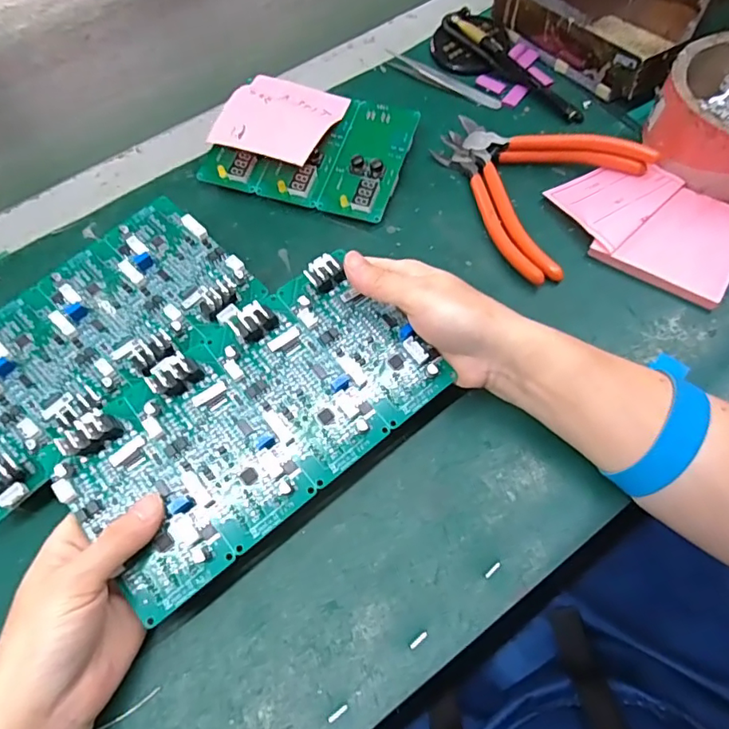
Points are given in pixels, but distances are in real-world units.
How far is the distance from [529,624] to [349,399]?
0.355 meters

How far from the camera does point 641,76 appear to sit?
38.6 centimetres

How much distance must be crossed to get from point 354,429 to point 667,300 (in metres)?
0.227

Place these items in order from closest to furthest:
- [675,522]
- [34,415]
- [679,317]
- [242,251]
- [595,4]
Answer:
1. [675,522]
2. [34,415]
3. [679,317]
4. [242,251]
5. [595,4]

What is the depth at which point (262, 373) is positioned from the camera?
0.287m

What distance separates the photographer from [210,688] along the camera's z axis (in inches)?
9.97

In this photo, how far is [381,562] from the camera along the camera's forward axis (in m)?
0.277

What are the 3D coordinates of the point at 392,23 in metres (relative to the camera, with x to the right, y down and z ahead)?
(0.026, -0.323, 0.494)

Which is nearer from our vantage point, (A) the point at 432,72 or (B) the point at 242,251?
(B) the point at 242,251

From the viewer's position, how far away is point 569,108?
41.8 centimetres

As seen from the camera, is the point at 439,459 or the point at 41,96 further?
the point at 41,96

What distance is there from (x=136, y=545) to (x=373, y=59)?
0.438 meters

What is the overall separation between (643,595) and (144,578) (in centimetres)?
43.8

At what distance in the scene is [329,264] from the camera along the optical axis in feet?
0.970

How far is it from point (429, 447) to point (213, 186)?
10.29 inches

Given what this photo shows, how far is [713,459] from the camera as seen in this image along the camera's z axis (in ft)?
0.803

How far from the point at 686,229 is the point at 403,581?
0.298 meters

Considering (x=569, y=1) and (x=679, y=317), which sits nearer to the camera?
(x=679, y=317)

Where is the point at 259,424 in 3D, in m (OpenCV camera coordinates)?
(-0.056, 0.032, 0.277)

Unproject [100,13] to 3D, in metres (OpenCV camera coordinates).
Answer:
(-0.273, -0.364, 0.540)

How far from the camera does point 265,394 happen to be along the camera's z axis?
283 millimetres

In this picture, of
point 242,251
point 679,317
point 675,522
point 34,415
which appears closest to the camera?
point 675,522

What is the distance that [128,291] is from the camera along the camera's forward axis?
0.327 meters
